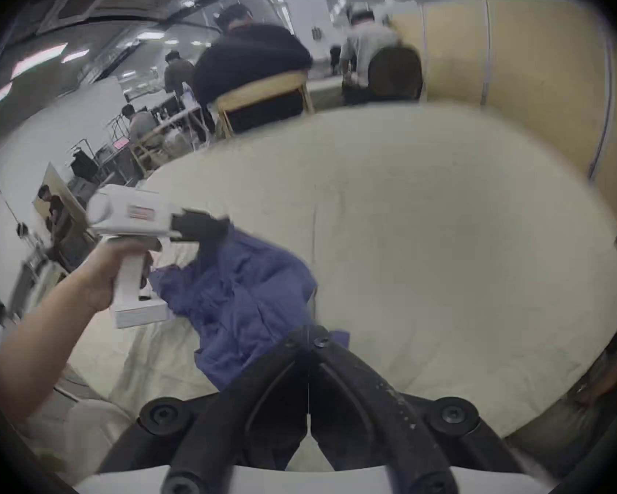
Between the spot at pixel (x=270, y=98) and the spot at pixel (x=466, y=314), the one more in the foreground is the spot at pixel (x=466, y=314).
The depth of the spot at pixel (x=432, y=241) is 28 centimetres.
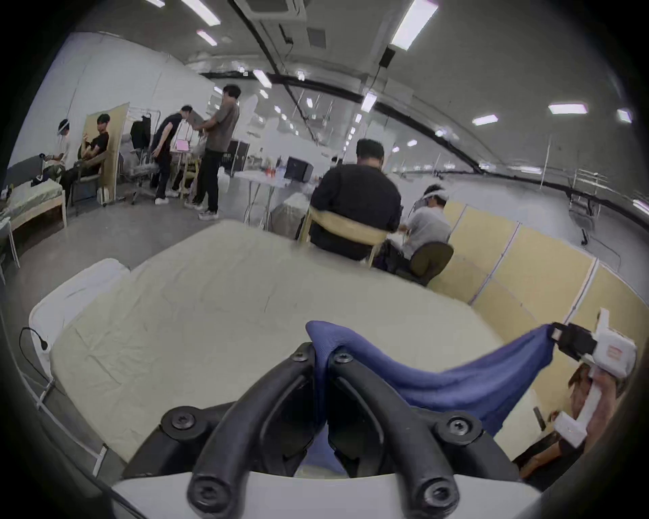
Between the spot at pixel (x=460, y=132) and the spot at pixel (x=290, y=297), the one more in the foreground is the spot at pixel (x=290, y=297).
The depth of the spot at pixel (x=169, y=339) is 34 centimetres.
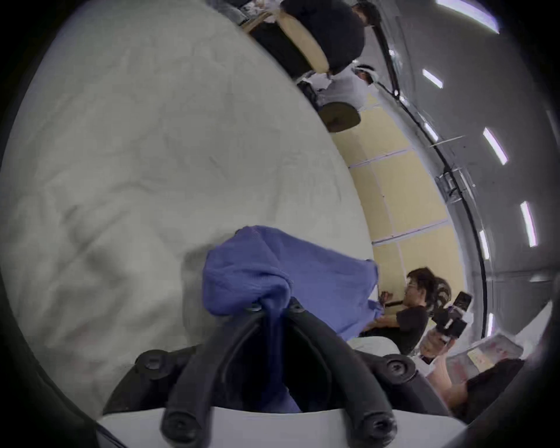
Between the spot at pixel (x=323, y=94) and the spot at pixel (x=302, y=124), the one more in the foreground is the spot at pixel (x=302, y=124).
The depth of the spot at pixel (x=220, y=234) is 11 centimetres.
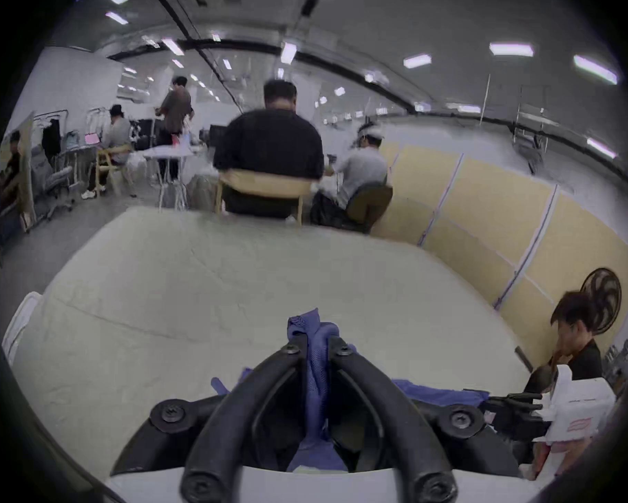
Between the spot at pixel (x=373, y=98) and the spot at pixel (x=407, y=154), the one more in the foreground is the spot at pixel (x=407, y=154).
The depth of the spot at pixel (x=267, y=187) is 90 centimetres.
